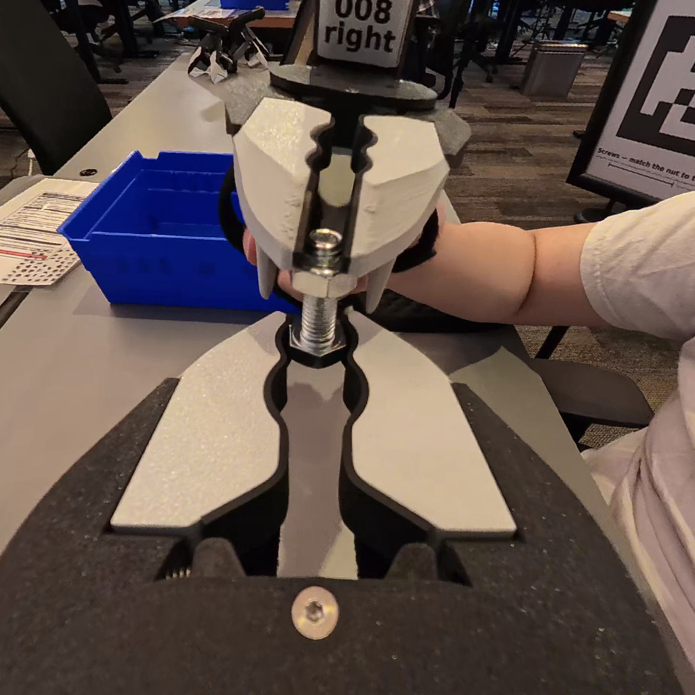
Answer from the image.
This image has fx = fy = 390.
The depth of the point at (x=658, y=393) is 135.3cm.
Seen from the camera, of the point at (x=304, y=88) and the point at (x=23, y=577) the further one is the point at (x=304, y=88).
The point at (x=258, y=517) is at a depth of 7.0cm.
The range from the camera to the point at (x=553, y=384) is 54.6cm.
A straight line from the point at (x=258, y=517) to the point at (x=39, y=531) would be 3.5cm long.
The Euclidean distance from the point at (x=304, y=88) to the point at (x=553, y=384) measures 51.5cm.
